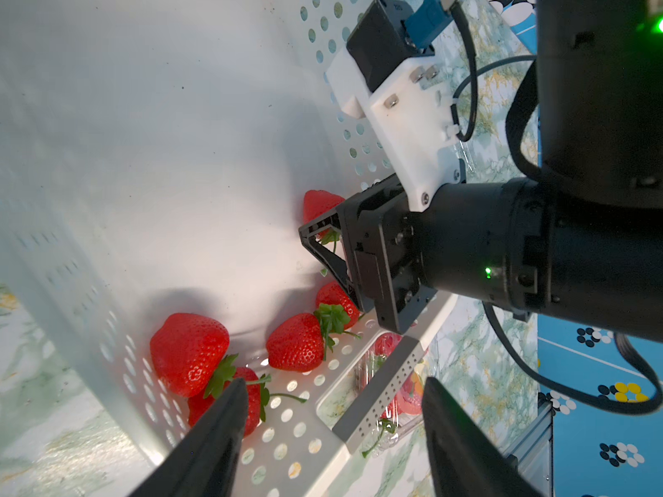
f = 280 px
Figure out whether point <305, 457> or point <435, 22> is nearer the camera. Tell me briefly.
Closer: point <435, 22>
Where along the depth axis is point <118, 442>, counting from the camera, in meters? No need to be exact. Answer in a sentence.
Its depth is about 0.17 m.
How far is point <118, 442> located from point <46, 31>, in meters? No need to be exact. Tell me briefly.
Close to 0.21 m.
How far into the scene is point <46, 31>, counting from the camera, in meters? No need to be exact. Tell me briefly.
0.14 m or so.
